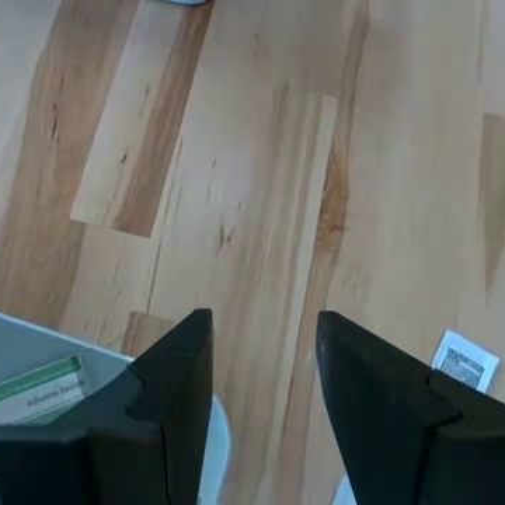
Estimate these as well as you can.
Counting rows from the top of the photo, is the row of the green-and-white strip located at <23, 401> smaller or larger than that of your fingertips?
Larger.
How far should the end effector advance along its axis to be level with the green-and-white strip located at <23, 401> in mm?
Around 78 millimeters.
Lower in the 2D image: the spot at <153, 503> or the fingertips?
The spot at <153, 503>.
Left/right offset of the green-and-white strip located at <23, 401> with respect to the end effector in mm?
107 millimeters to the left.
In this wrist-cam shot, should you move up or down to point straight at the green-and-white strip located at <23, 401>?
Down.
